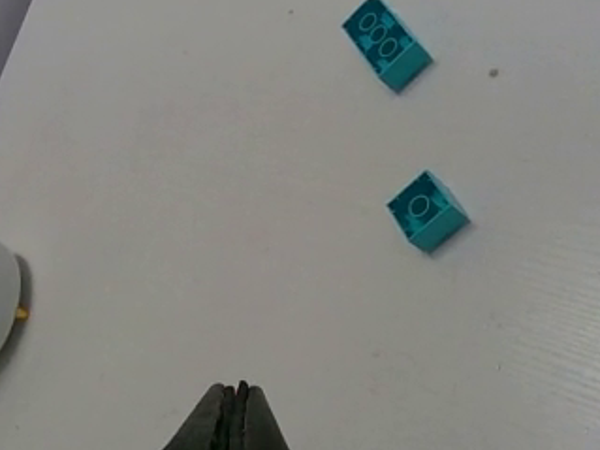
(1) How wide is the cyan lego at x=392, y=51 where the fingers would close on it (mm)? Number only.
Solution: 30
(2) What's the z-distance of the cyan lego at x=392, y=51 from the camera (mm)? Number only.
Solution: 468
